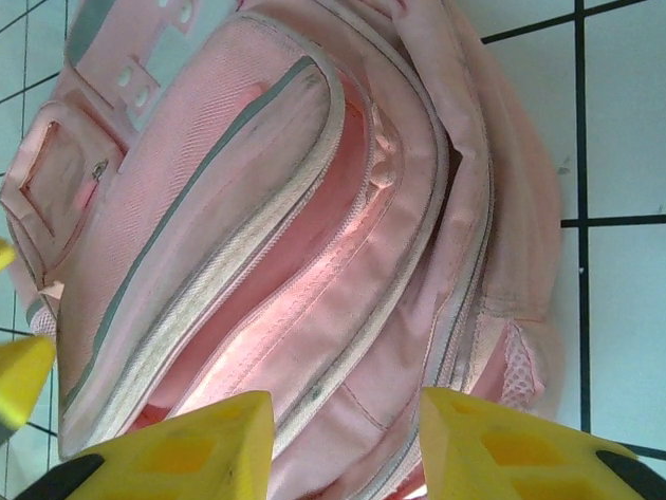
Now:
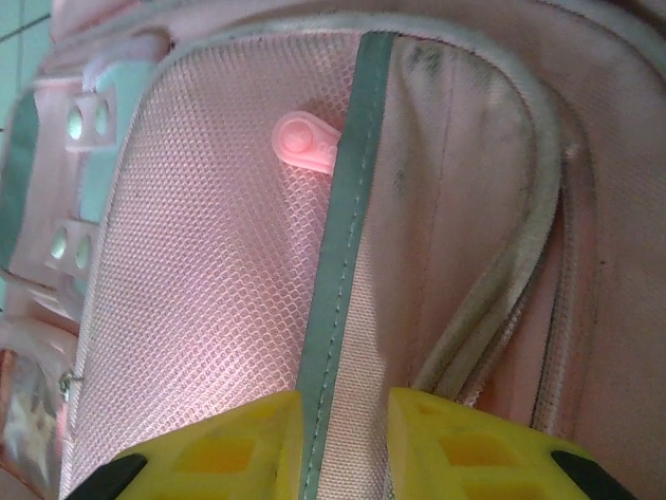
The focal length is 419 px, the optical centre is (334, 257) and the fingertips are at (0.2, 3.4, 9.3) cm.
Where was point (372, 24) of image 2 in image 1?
[310, 52]
